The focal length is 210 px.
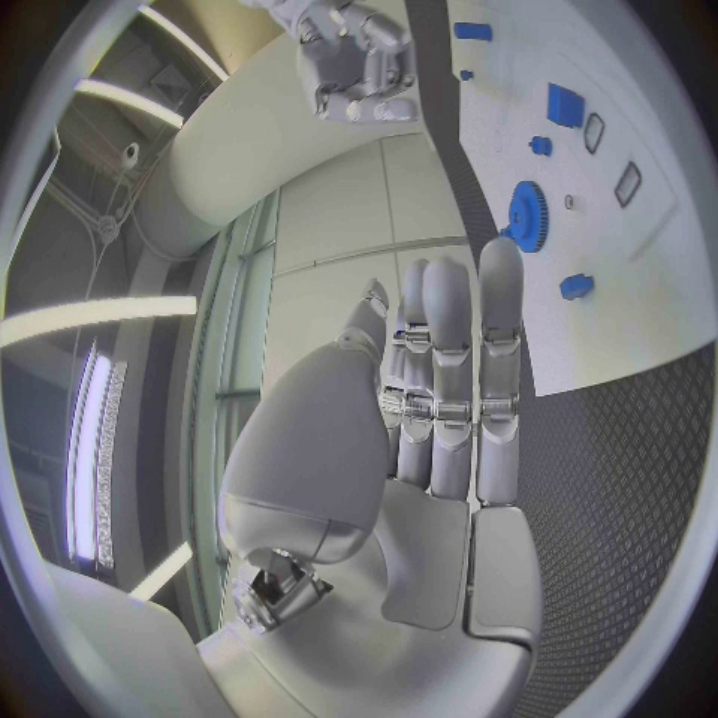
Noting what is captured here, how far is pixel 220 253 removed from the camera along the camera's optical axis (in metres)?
1.66

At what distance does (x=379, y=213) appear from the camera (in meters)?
1.14

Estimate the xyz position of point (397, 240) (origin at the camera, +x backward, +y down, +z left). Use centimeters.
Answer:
(-109.5, -56.3, -20.3)

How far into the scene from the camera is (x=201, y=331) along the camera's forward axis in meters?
1.56

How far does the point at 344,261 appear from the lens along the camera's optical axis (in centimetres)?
114.6

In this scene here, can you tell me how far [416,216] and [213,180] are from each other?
4.836ft

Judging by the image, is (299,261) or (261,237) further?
(261,237)

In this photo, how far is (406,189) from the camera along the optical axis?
112.7 centimetres

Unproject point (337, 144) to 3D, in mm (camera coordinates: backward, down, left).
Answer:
(-1095, -1197, 171)

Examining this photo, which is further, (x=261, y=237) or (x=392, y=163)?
(x=261, y=237)

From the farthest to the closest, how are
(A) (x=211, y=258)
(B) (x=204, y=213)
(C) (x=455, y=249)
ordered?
(A) (x=211, y=258) → (B) (x=204, y=213) → (C) (x=455, y=249)

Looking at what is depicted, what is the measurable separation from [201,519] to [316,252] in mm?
2184

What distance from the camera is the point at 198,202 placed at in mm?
1139

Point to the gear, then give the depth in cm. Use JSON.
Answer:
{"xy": [527, 213], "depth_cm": 13.7}

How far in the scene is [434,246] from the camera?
1.05 meters

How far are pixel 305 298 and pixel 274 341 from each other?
0.29 metres

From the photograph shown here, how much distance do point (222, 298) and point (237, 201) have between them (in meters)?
0.79

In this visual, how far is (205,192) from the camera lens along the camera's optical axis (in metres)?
1.09
